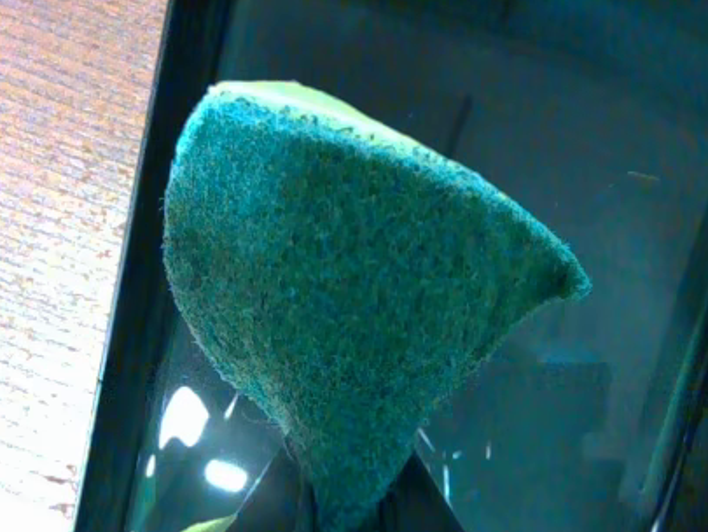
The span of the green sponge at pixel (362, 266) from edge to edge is 5.1 cm.
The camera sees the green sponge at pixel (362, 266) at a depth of 7.3 cm.
